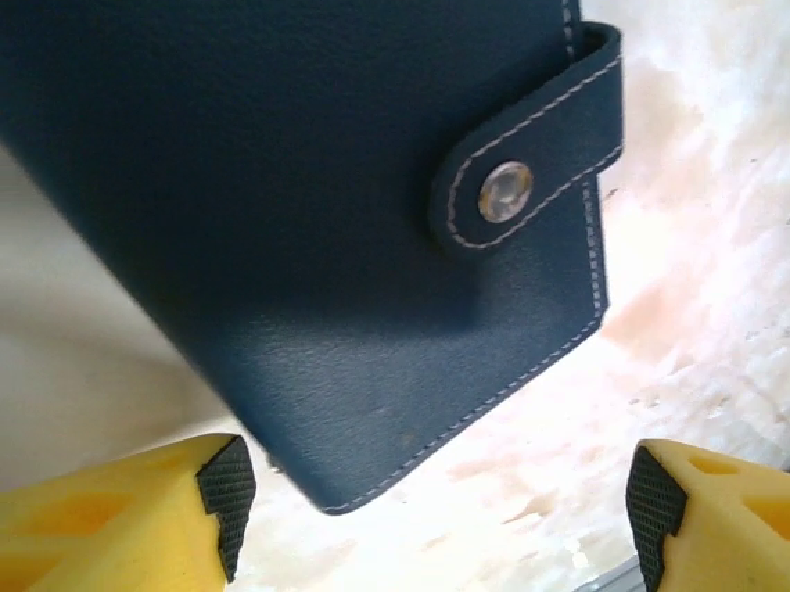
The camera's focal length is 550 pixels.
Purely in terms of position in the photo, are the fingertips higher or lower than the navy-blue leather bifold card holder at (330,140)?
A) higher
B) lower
B)
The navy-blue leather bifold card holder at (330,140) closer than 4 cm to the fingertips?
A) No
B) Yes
A)
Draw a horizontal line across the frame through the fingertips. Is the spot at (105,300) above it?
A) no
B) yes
B)
